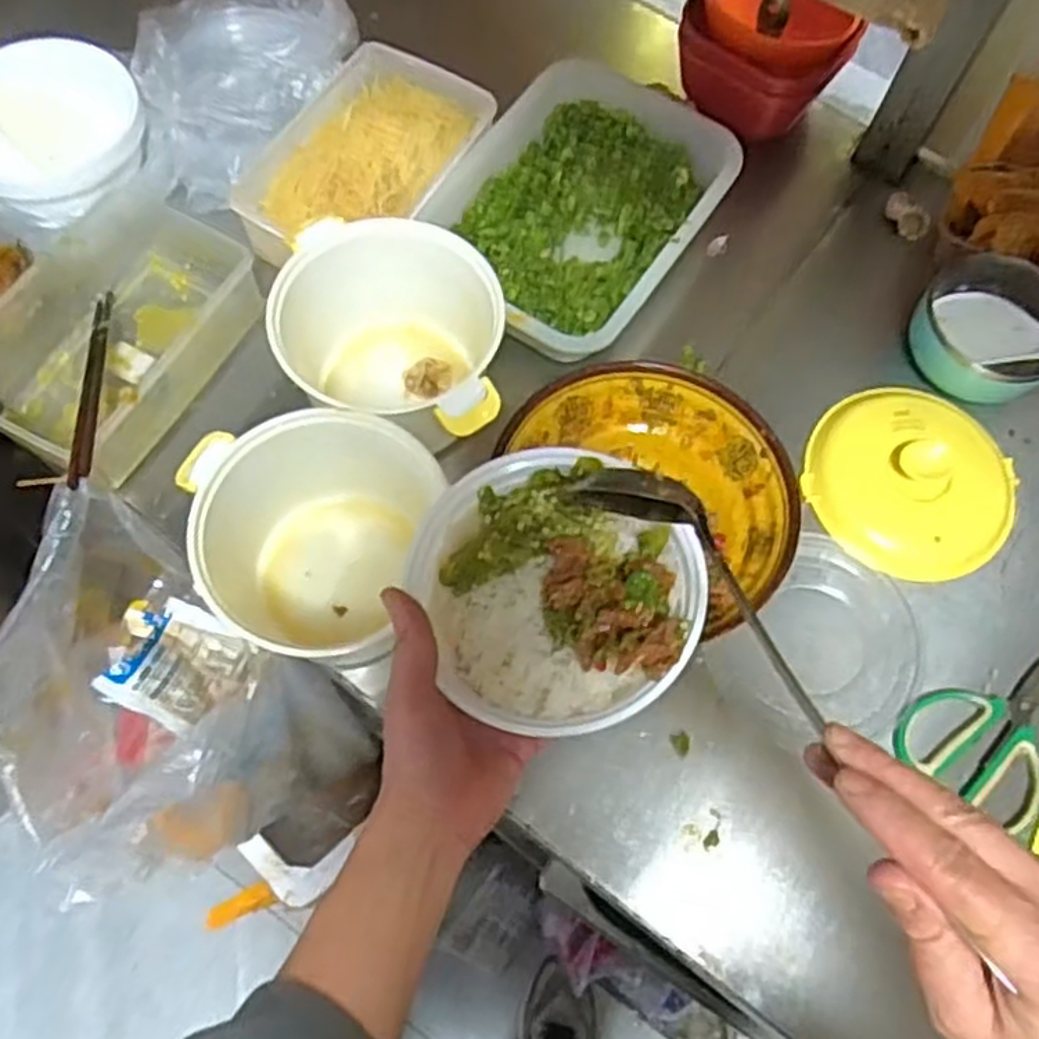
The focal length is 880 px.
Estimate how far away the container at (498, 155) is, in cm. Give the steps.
Edges: (692, 107), (507, 333)
True span ≈ 26.4 cm
Span in pixels = √((692 − 507)² + (333 − 107)²) = 292 px
Distance from the camera = focal length × true span ÷ span in pixels = 880 × 26.4 ÷ 292 = 79.6 cm
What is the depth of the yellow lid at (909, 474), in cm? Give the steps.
Edges: (799, 485), (1018, 485)
True span ≈ 18.2 cm
Span in pixels = 1018 − 799 = 219 px
Distance from the camera = focal length × true span ÷ span in pixels = 880 × 18.2 ÷ 219 = 73.1 cm
